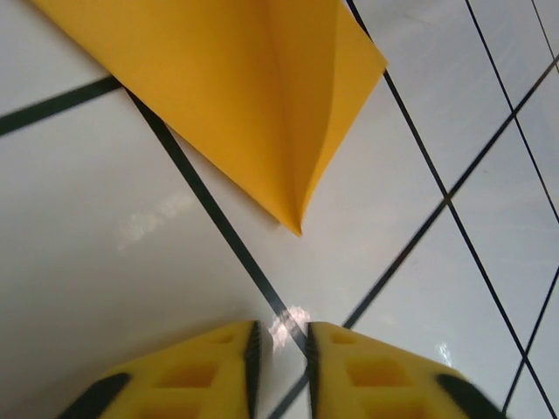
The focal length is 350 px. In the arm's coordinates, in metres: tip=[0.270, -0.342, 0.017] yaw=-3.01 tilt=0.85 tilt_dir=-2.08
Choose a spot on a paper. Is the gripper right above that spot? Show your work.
Paper: at (263, 82)
Spot straight below the gripper: (265, 332)
Offset right in the picture: about -0.004 m
Offset up in the picture: about 0.076 m
Picture right, in the arm's axes = (cos(yaw), sin(yaw)) = (cos(-3.01), sin(-3.01)) = (-0.991, -0.131)
Picture up, in the arm's axes = (-sin(yaw), cos(yaw)) = (0.131, -0.991)
Move = offset right * picture right + offset up * picture up = -0.004 * (-0.991, -0.131) + 0.076 * (0.131, -0.991) = (0.014, -0.075) m
New position = tip + move = (0.270, -0.342) + (0.014, -0.075) = (0.284, -0.417) m
Length of the move = sqrt(0.014^2 + (-0.075)^2) = 0.076 m
Lined up (within 0.02 m)? 0.076 >= 0.02, so no
